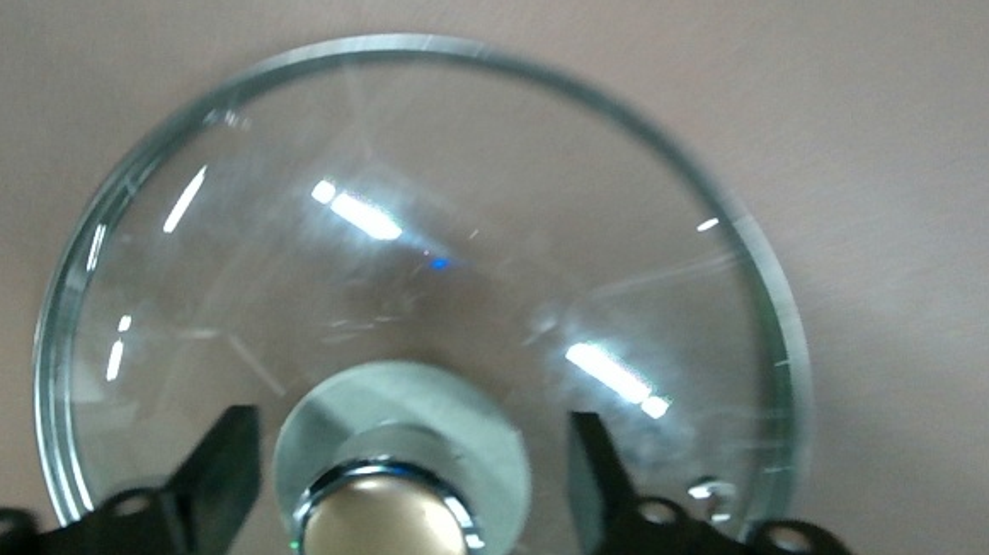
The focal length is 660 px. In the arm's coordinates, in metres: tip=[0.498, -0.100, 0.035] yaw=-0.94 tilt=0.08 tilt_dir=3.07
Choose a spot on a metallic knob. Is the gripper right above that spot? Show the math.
Metallic knob: at (383, 540)
Spot straight below the gripper: (413, 457)
Gap right in the picture ≈ -0.005 m
Gap up in the picture ≈ -0.012 m
Picture right, in the arm's axes = (cos(yaw), sin(yaw)) = (cos(-0.94), sin(-0.94)) = (0.590, -0.808)
Picture up, in the arm's axes = (-sin(yaw), cos(yaw)) = (0.808, 0.590)
Move = gap right · picture right + gap up · picture up = -0.005 · (0.590, -0.808) + (-0.012) · (0.808, 0.590) = (-0.013, -0.003) m
Target = tip + move = (0.498, -0.100) + (-0.013, -0.003) = (0.485, -0.103) m
Length of the move = √((-0.013)² + (-0.003)²) = 0.013 m
Lined up (within 0.02 m)? 0.013 < 0.02, so yes
